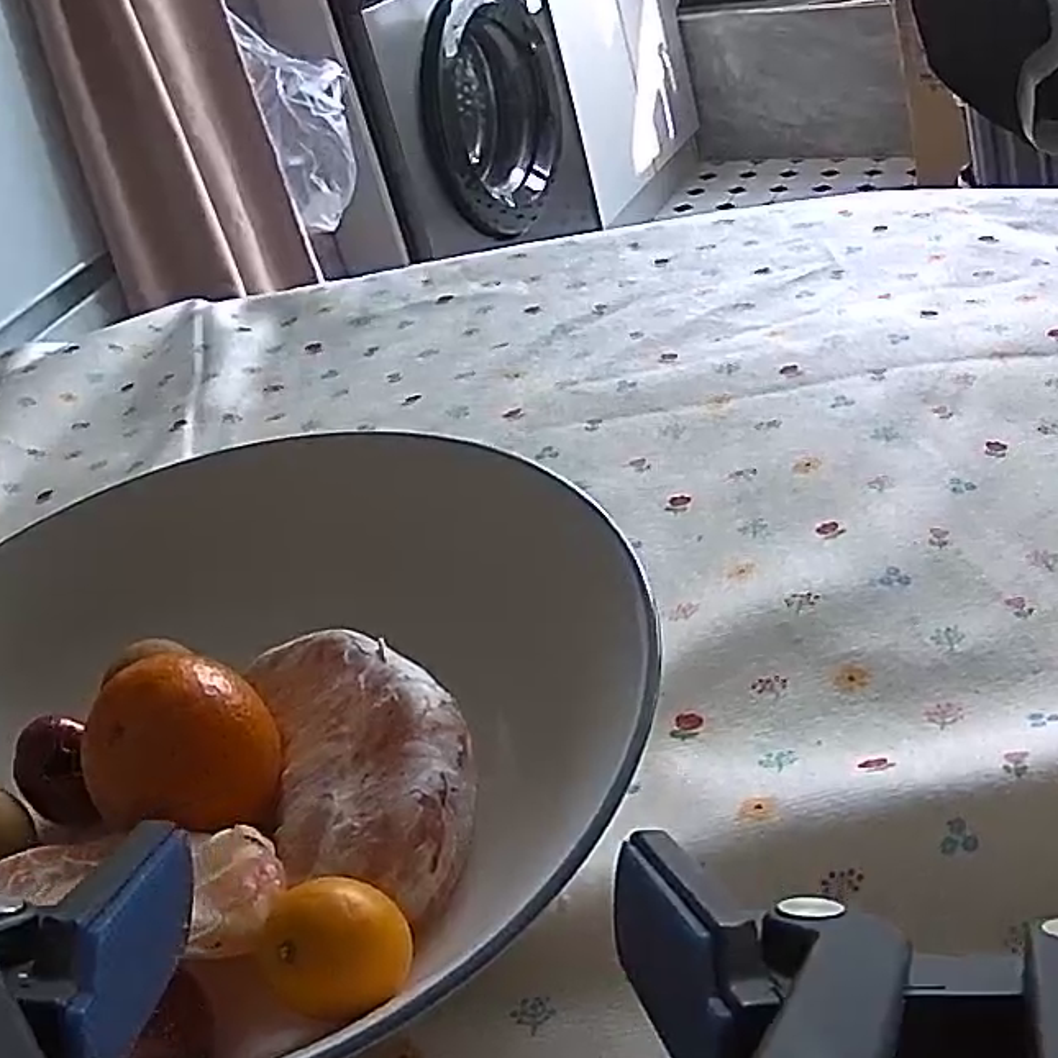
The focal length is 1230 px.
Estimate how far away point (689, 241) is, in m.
0.478
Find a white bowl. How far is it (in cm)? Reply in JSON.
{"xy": [458, 551], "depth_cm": 29.0}
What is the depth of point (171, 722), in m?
0.242
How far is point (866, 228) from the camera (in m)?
0.448
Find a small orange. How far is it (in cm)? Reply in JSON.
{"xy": [184, 745], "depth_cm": 24.1}
